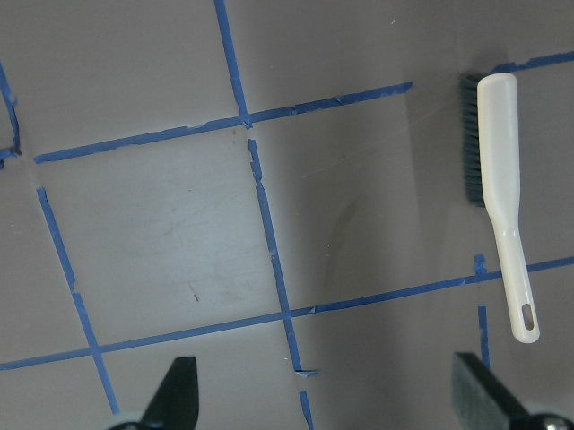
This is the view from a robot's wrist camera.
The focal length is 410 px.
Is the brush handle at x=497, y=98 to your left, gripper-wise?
No.
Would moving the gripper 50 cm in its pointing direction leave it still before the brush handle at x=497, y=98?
No.
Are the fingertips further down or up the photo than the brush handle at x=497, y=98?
Down.
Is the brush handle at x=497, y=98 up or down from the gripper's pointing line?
Up.
